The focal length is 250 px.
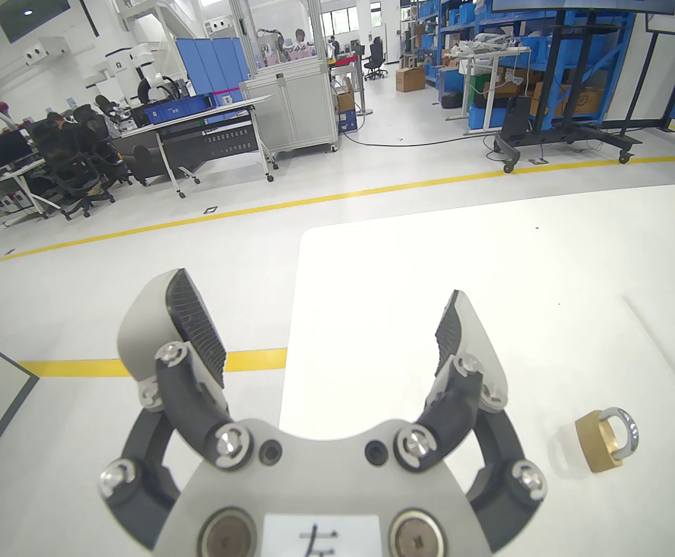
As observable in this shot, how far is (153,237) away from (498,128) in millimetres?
3592

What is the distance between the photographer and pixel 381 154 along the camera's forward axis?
2595mm

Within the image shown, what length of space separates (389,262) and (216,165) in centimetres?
354.3

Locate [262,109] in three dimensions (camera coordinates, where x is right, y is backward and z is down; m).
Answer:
(-0.717, -2.686, -1.840)

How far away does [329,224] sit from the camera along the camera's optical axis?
1.820 m

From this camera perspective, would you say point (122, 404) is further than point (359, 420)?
Yes

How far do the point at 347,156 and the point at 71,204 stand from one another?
3.595 meters

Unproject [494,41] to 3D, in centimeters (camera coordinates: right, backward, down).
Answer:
(164.9, -228.1, -235.8)

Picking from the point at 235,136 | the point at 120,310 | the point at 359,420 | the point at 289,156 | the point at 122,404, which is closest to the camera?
the point at 359,420

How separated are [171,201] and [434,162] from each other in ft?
8.907

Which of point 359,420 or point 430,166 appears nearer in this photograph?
point 359,420

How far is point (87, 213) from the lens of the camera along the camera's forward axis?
9.417 feet

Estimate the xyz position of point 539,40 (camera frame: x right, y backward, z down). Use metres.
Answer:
(1.853, -1.948, -2.091)

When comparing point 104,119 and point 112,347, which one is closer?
point 112,347

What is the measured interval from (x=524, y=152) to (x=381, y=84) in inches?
178.10

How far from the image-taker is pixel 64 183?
269.9 cm

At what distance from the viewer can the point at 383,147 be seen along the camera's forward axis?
8.938 feet

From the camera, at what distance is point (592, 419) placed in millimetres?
196

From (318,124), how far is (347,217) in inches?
63.35

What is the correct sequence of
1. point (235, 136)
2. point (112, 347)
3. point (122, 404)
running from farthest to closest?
1. point (235, 136)
2. point (112, 347)
3. point (122, 404)

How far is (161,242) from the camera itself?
2051 mm

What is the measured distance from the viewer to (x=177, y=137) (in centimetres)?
252.0

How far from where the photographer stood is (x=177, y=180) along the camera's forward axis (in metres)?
3.120
